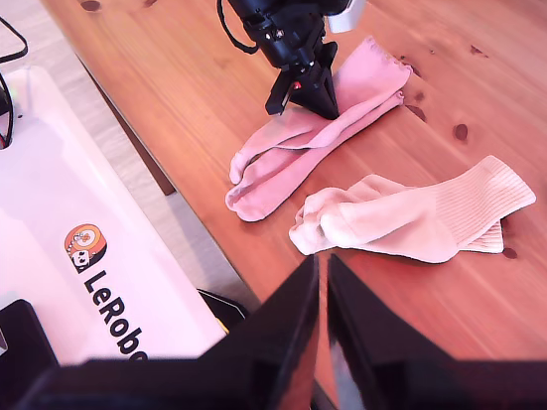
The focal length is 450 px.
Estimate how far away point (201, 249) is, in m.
1.27
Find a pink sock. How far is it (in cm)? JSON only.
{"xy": [424, 223], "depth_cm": 42.6}
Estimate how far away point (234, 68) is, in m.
0.57
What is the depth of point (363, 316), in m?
0.09
